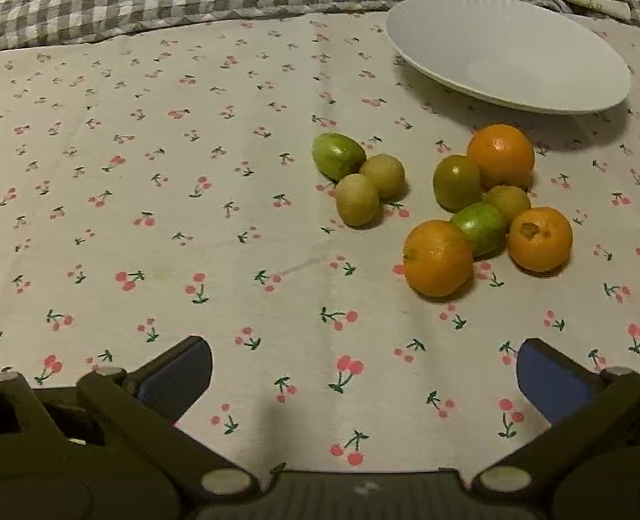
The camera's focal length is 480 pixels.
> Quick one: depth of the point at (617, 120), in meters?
About 0.334 m.
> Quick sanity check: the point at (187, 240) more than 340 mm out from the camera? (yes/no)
No.
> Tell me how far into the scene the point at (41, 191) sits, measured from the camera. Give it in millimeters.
About 297 mm.
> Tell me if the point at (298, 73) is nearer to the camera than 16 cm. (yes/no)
No.
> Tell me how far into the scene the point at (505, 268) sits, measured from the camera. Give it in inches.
About 9.6 in.
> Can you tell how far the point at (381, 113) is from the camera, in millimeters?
About 334 mm.
